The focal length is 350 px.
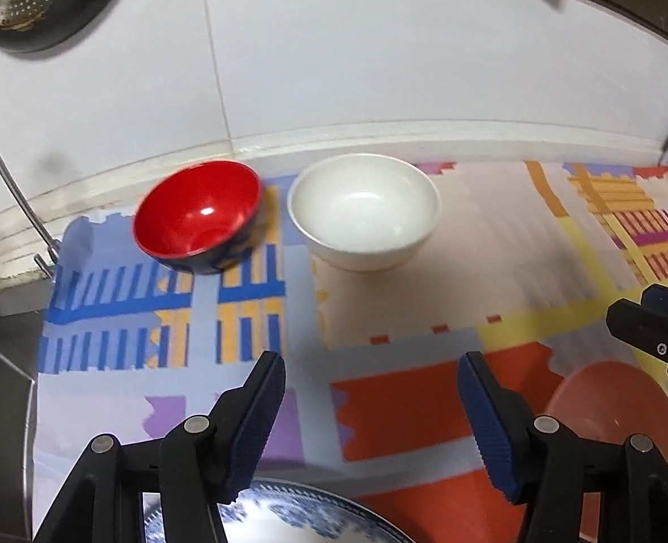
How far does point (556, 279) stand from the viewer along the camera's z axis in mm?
283

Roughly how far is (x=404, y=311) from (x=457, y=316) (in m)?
0.044

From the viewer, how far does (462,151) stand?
0.370 m

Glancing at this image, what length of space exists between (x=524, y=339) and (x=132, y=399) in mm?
322

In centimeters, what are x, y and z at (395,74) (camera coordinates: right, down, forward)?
(5.7, -20.0, 30.6)

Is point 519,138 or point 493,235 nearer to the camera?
point 493,235

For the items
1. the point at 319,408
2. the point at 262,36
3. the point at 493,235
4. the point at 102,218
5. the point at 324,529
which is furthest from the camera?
the point at 102,218

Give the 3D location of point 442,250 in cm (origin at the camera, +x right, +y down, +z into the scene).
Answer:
(10.0, -1.9, 30.8)

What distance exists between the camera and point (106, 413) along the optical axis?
22.3 cm

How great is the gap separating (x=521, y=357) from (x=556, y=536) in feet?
0.759

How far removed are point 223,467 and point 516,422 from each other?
0.231 feet

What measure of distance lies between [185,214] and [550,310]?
0.351 meters

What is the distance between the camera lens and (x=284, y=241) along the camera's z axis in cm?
32.3

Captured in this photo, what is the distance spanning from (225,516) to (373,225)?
0.273 metres

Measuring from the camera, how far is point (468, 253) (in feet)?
1.003

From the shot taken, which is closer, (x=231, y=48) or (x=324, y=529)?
(x=324, y=529)

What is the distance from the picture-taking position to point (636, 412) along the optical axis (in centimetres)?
16.3

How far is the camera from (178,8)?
0.218 meters

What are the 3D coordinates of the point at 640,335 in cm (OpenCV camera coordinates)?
(12.9, 2.8, 10.2)

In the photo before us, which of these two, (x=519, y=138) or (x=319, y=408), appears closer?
(x=319, y=408)

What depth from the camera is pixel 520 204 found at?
344mm

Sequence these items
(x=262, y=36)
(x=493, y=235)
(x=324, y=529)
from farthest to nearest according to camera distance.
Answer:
1. (x=493, y=235)
2. (x=262, y=36)
3. (x=324, y=529)

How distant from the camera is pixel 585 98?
0.327 metres
